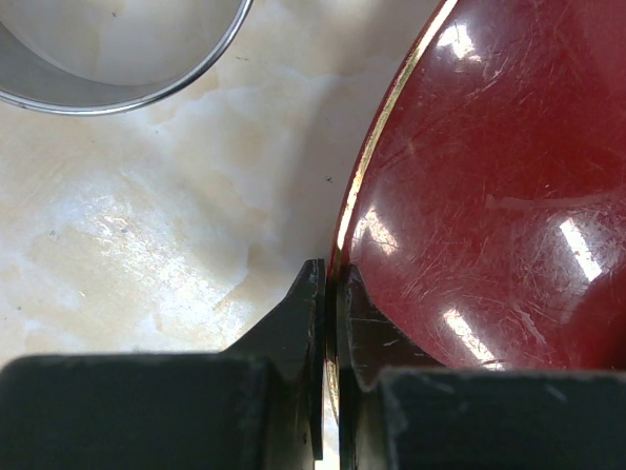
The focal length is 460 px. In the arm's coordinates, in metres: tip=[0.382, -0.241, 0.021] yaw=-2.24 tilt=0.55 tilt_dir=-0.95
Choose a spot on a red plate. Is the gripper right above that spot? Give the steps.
Red plate: at (562, 164)
Where the gripper would land: (329, 276)
Error right in the picture ~ 0.077 m
Error up in the picture ~ 0.034 m
Picture right, in the arm's axes = (cos(yaw), sin(yaw)) = (cos(-2.24), sin(-2.24)) = (-0.620, -0.784)
Picture up, in the arm's axes = (-sin(yaw), cos(yaw)) = (0.784, -0.620)
Move = error right * picture right + error up * picture up = 0.077 * (-0.620, -0.784) + 0.034 * (0.784, -0.620) = (-0.021, -0.081) m
Target = tip + move = (0.382, -0.241) + (-0.021, -0.081) = (0.361, -0.322) m
Length of the move = sqrt((-0.021)**2 + (-0.081)**2) = 0.084 m
Lined up (within 0.02 m)? 0.084 >= 0.02, so no
